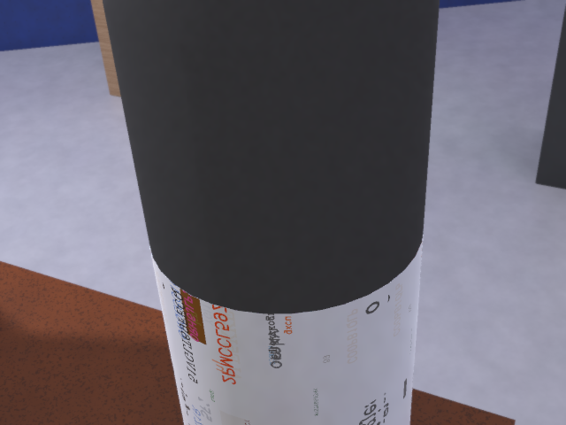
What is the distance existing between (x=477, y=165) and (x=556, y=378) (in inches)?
26.68

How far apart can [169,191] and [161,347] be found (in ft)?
0.780

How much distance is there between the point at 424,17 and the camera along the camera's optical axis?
0.174m

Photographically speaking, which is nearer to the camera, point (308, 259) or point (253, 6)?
point (253, 6)

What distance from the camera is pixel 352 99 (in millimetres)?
169

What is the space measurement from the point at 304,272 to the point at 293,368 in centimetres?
3.6

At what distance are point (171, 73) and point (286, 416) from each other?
0.114 metres

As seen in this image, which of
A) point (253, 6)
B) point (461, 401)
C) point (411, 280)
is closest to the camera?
point (253, 6)

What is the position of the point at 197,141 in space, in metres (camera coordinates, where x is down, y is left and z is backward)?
(-0.017, 0.020, -0.175)

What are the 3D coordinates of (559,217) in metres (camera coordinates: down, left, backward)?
(0.010, -0.591, -1.564)

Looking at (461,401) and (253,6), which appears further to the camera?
(461,401)

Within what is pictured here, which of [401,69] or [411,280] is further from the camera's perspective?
[411,280]

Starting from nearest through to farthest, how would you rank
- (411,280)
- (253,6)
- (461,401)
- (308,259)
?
(253,6), (308,259), (411,280), (461,401)

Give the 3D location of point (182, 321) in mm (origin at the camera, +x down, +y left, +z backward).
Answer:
(33, 30, -221)

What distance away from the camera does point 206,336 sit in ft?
0.708

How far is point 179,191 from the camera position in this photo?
7.41 inches

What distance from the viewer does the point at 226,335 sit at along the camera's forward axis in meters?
0.210

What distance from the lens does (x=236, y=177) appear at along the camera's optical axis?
0.177 meters

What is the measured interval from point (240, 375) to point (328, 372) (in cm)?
2.6

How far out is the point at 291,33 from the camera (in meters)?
0.157

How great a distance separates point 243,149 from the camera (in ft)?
0.565

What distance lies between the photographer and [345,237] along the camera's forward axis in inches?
7.48

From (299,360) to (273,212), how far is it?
0.053m
